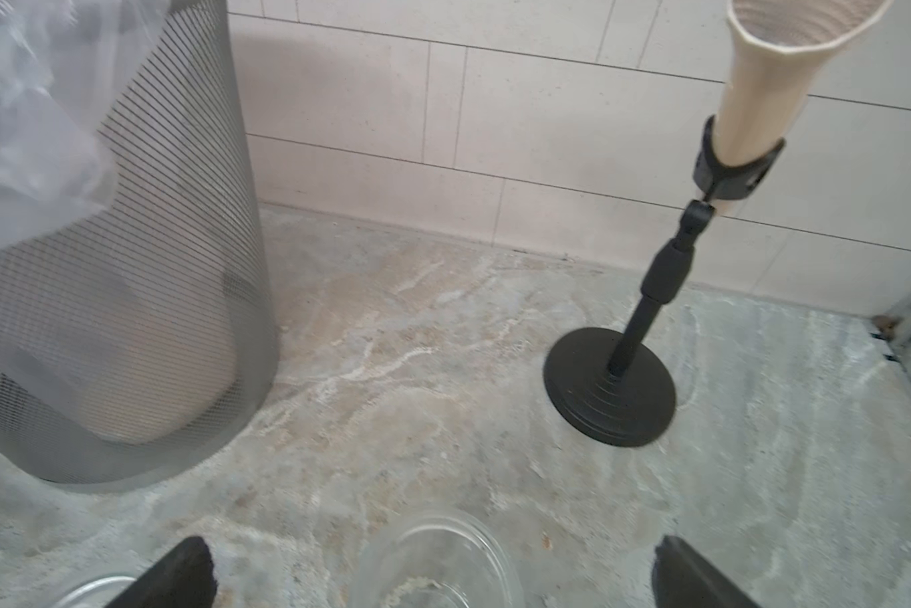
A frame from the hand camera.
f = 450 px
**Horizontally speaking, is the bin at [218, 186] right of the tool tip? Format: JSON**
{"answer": false}

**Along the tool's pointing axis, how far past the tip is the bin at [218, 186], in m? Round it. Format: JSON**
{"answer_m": 0.20}

